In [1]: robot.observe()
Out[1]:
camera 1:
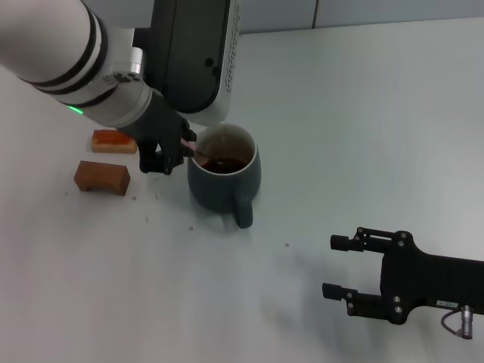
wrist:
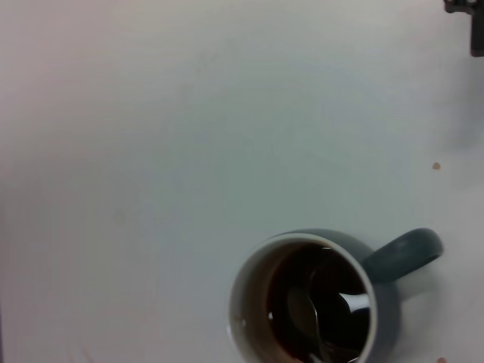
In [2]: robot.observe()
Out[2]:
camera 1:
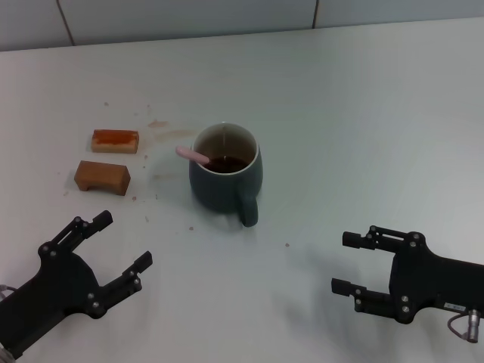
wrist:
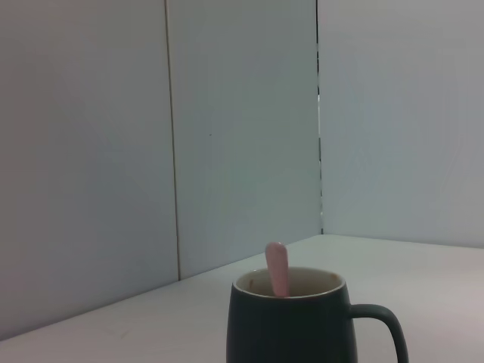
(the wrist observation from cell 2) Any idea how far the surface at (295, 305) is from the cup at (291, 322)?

1cm

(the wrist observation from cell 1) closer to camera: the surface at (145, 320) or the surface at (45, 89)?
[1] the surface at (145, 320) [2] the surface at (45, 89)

1

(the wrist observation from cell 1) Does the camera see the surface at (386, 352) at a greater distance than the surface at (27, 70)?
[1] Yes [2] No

2

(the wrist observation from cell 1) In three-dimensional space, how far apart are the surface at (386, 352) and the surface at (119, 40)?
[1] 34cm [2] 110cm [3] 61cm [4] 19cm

1

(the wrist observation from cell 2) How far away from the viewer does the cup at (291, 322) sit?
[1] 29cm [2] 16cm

1

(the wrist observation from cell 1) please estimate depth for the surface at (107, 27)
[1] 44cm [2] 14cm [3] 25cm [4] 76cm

1

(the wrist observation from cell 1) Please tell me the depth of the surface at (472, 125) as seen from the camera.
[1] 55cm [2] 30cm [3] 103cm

2

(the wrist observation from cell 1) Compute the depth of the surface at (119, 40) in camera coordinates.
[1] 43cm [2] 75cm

1

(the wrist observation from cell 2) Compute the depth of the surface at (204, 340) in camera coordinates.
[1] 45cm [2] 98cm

1

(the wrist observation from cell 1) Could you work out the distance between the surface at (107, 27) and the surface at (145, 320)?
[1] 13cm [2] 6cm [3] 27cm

3

